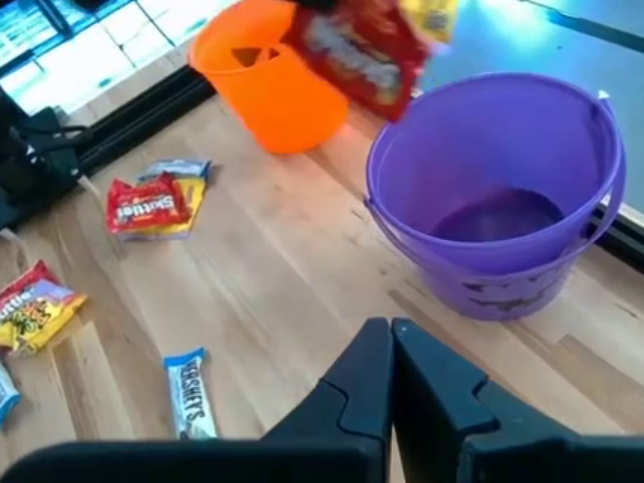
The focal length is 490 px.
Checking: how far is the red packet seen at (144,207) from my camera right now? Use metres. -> 0.496 m
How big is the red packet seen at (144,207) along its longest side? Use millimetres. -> 79 mm
